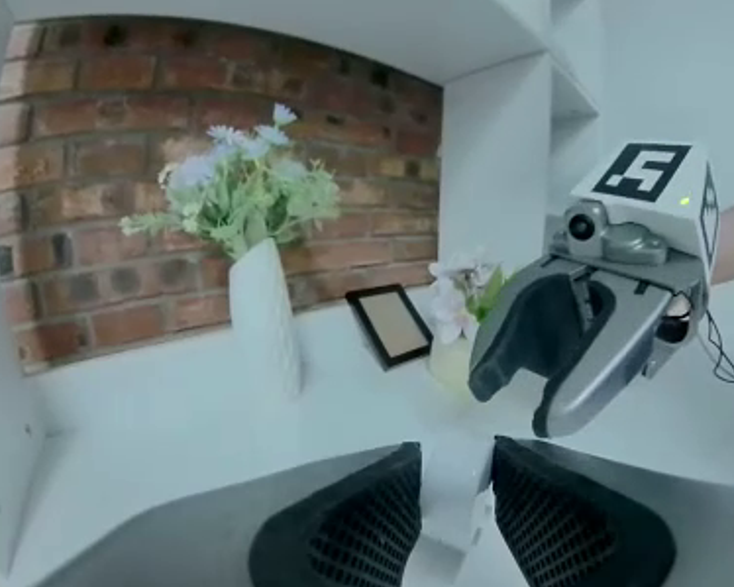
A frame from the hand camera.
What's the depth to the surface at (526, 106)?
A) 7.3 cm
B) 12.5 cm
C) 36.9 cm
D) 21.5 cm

C)

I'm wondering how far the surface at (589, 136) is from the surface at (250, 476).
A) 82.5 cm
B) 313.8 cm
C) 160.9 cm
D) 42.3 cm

A)

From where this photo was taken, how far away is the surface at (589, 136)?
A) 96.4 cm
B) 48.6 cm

B)

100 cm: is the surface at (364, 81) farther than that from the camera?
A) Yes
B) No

B)

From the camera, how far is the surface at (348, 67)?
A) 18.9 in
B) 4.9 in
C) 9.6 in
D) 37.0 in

A)

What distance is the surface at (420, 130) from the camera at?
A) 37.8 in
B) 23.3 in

B)

